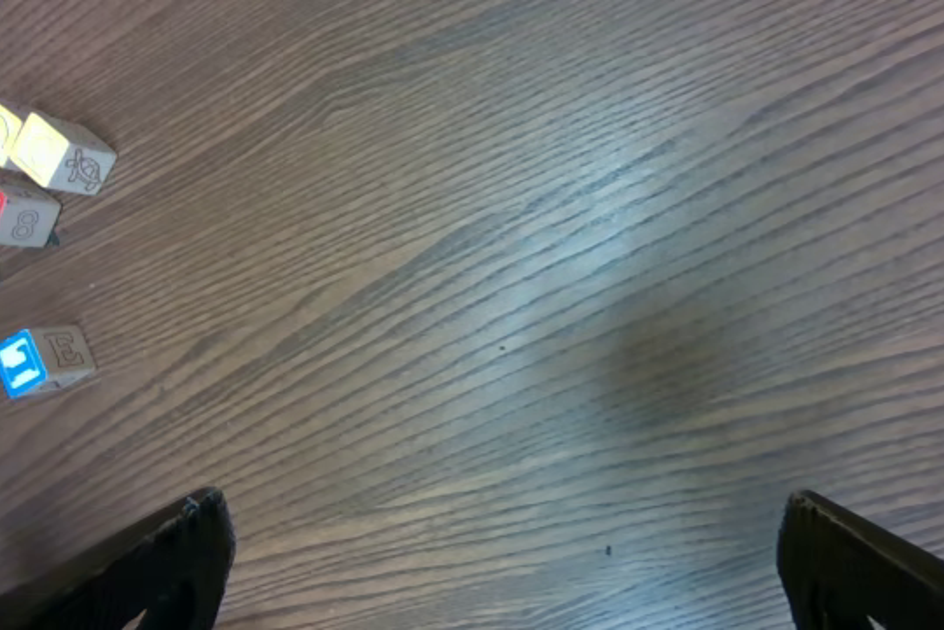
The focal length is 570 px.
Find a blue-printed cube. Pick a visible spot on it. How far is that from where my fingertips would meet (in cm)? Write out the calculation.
Where the fingertips would meet: pixel (500, 521), depth ≈ 9.5 cm
Blue-printed cube: pixel (42, 359), depth ≈ 30.7 cm
Ahead = object depth - fingertip depth = 30.7 - 9.5 = 21.2 cm
Right of the fingertips ≈ -25.1 cm
Down from the fingertips ≈ -0.9 cm
Total distance = √(ahead² + right² + down²) = √(21.2² + (-25.1)² + (-0.9)²) = 32.9 cm
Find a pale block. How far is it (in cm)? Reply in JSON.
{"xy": [0, 114], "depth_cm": 30.3}
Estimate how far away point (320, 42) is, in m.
0.294
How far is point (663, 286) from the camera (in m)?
0.264
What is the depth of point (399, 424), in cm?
29.6
